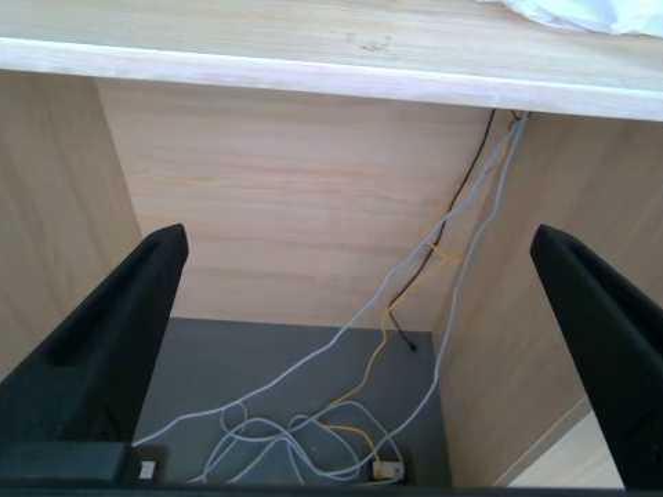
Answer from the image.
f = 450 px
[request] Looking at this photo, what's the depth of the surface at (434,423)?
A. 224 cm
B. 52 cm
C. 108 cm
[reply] C.
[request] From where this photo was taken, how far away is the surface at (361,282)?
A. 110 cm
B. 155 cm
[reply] A.
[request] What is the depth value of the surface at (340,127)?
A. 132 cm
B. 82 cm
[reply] B.
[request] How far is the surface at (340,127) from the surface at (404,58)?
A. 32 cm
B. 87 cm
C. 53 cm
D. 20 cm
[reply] C.
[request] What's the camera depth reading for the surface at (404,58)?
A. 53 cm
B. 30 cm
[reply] B.
